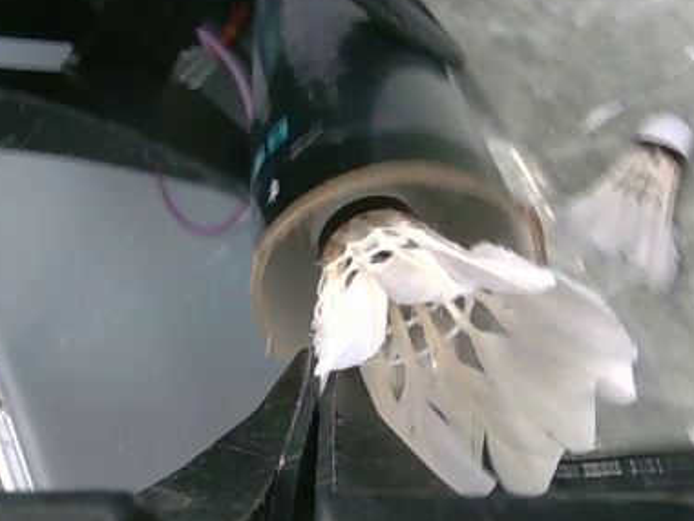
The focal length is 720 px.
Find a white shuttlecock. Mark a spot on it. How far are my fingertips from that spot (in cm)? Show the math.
Where the fingertips would meet: at (325, 365), depth ~ 14.9 cm
White shuttlecock: at (481, 351), depth ~ 14.4 cm
Forward = object depth - fingertip depth = 14.4 - 14.9 = -0.5 cm
Right of the fingertips ~ 3.1 cm
Down from the fingertips ~ -0.3 cm
Total distance = sqrt(forward**2 + right**2 + down**2) = sqrt((-0.5)**2 + 3.1**2 + (-0.3)**2) = 3.2 cm
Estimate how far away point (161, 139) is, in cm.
21.6
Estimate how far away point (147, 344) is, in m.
0.601
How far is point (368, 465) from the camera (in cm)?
8.6
